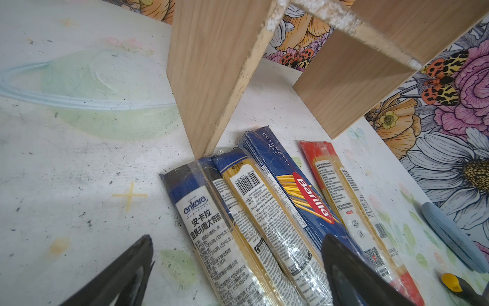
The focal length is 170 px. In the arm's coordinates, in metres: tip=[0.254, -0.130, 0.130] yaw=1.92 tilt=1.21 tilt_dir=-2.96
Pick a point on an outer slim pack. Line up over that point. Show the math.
Outer slim pack: pixel (306, 204)
Going straight down, the gripper lands at: (189, 275)
Error right in the image ≈ 0.142 m
Error up in the image ≈ 0.077 m
Image right, in the arm's axes = (cos(yaw), sin(yaw)) = (cos(1.92), sin(1.92)) = (-0.342, 0.940)
Image up, in the arm's axes = (-sin(yaw), cos(yaw)) = (-0.940, -0.342)
Move = error right * image right + error up * image up = 0.142 * (-0.342, 0.940) + 0.077 * (-0.940, -0.342) = (-0.121, 0.107) m
Goal = tip + move = (0.254, -0.130) + (-0.121, 0.107) = (0.133, -0.023) m
Length of the move = sqrt((-0.121)^2 + 0.107^2) = 0.162 m
Lined up before the move (within 0.02 m)? 0.162 >= 0.02, so no
